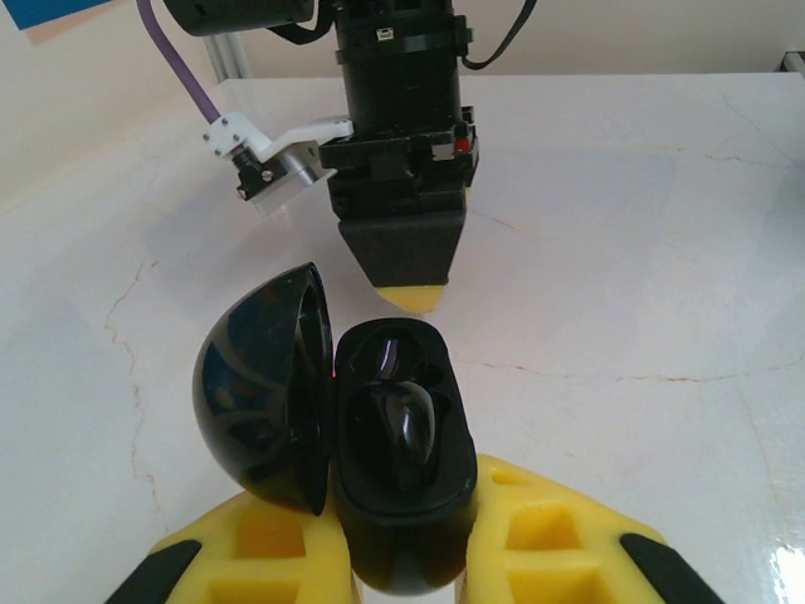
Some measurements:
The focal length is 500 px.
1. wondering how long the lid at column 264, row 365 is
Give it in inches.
1.4
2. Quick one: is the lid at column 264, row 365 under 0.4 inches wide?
No.
